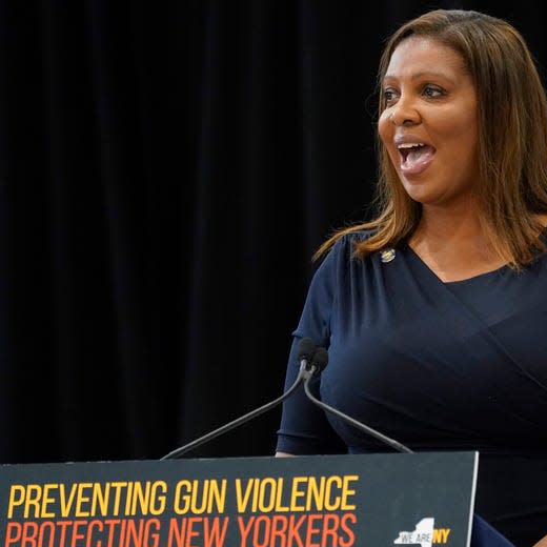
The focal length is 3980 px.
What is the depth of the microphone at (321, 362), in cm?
407.8
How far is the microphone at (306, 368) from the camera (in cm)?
408.8
